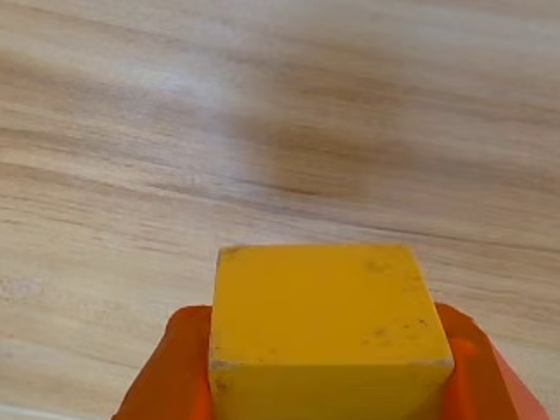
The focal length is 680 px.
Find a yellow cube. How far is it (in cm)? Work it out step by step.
Pixel: (330, 355)
Endpoints: (210, 370), (451, 370)
Apparent size = 451 - 210 = 241 px
Physical size ~ 4.2 cm
Depth = focal length * physical size / apparent size = 680 * 4.2 / 241 = 11.9 cm
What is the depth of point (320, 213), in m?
0.208
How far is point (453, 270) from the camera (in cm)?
21.7
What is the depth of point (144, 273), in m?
0.220
